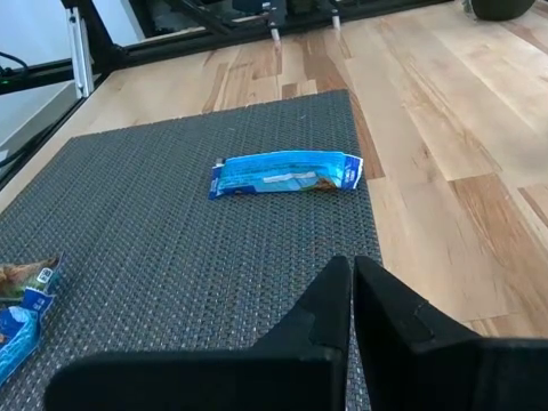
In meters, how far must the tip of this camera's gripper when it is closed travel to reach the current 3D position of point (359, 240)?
0.149

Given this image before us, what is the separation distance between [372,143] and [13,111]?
3.070 metres

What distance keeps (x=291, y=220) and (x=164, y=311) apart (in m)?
0.108

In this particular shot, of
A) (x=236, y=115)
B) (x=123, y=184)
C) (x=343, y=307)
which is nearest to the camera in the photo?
(x=343, y=307)

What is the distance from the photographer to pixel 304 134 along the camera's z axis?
38.1cm

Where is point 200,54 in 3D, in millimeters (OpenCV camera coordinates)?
(-131, -274, 691)

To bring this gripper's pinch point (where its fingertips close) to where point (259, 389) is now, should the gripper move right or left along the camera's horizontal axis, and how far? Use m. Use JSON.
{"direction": "left", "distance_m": 0.024}

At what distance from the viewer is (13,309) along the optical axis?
0.244m

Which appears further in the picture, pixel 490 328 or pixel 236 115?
pixel 236 115

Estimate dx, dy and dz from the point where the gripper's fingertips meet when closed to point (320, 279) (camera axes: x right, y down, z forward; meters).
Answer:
(-0.011, -0.002, -0.020)

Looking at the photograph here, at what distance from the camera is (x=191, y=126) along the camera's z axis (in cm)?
46.1

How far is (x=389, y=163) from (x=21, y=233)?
0.338 m

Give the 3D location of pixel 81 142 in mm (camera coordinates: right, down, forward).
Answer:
(-242, -81, 499)

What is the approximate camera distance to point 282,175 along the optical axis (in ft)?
0.994

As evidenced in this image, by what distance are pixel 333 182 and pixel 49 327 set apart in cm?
22.1

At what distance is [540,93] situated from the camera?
336 mm

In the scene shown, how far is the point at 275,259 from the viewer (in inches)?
10.14

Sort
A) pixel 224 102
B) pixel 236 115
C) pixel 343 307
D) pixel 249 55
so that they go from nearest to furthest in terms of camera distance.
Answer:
1. pixel 343 307
2. pixel 236 115
3. pixel 224 102
4. pixel 249 55

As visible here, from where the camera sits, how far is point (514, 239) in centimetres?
21.9

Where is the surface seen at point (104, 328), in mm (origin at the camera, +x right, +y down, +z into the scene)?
(-108, 79, 250)

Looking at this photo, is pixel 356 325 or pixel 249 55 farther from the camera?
pixel 249 55

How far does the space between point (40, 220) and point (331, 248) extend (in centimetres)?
28.5

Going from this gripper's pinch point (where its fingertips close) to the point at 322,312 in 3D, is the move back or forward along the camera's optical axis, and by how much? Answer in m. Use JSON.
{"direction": "back", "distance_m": 0.038}

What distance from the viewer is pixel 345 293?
0.252 ft

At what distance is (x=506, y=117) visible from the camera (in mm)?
320

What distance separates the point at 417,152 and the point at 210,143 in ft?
0.714
